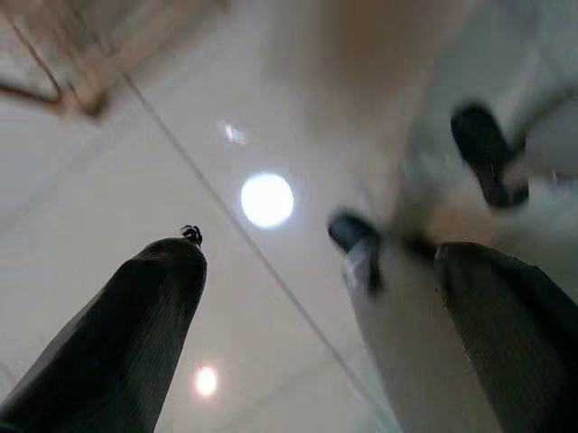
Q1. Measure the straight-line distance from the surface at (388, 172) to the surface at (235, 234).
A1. 0.286 metres.

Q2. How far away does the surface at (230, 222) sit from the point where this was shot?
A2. 0.649 metres.

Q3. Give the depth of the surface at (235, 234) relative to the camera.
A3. 0.652 metres.

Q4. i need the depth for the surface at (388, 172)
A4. 0.613 metres.

